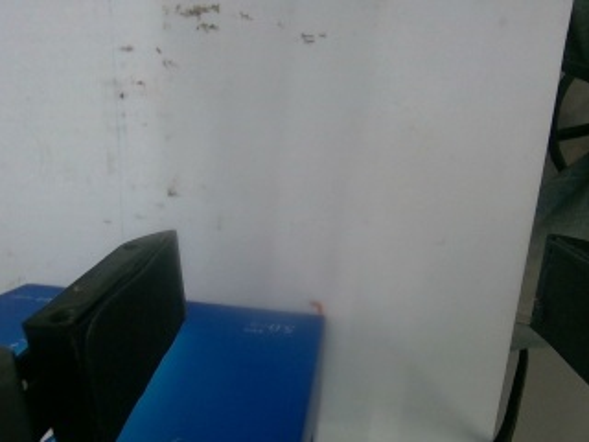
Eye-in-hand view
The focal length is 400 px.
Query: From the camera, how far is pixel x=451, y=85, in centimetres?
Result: 25.5 centimetres, roughly.
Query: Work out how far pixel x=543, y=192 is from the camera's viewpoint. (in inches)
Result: Looks like 17.6 inches.
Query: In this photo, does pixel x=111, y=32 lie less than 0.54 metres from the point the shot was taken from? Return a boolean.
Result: true
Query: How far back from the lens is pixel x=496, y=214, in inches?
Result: Depth: 10.5 inches.
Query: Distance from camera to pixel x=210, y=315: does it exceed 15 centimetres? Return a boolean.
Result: true
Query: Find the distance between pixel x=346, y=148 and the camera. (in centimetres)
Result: The depth is 27.3 centimetres.
